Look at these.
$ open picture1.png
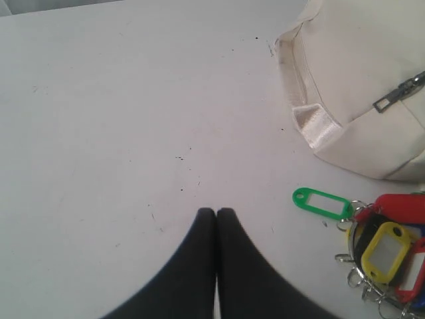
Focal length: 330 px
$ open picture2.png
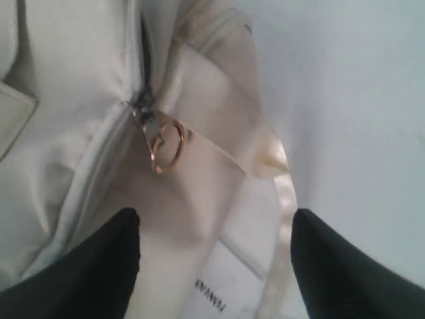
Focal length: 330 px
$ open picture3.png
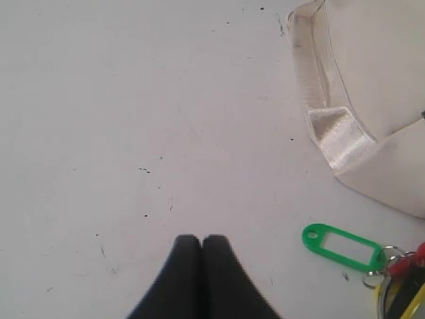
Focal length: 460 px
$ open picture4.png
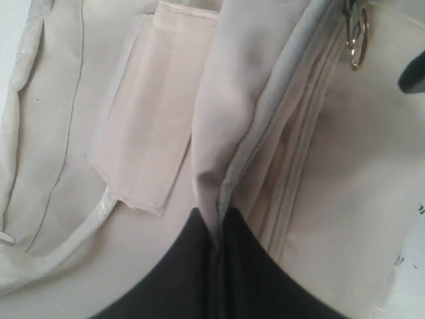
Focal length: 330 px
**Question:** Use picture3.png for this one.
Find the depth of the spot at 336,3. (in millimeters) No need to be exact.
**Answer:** approximately 390 millimetres

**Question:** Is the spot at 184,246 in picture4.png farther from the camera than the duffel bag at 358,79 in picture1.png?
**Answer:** no

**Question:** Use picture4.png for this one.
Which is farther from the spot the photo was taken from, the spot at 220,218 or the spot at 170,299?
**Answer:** the spot at 220,218

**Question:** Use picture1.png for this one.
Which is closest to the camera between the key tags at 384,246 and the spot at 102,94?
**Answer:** the key tags at 384,246

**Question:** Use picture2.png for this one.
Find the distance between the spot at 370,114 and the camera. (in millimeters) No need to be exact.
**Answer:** approximately 284 millimetres

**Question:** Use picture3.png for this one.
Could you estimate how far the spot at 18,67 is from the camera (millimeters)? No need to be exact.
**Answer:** approximately 424 millimetres

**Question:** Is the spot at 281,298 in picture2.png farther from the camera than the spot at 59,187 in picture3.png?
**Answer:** no

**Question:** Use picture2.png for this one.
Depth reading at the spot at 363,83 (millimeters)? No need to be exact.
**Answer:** approximately 294 millimetres

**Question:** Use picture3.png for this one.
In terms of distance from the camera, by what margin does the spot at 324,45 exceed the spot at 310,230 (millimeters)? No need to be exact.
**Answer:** approximately 78 millimetres

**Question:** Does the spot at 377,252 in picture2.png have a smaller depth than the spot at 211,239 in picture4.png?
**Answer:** no

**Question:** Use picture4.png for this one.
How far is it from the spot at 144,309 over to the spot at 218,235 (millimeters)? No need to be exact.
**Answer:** approximately 44 millimetres

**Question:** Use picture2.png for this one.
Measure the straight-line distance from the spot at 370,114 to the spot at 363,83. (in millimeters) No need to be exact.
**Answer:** approximately 31 millimetres

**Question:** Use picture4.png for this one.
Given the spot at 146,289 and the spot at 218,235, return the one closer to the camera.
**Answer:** the spot at 146,289

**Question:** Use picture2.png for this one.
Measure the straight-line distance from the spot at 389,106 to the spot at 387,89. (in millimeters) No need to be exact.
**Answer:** approximately 17 millimetres

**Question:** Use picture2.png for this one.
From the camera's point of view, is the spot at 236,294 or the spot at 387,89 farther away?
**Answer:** the spot at 387,89

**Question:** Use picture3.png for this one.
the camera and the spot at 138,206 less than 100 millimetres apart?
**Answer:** no

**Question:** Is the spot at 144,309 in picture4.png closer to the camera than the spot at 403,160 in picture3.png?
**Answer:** yes

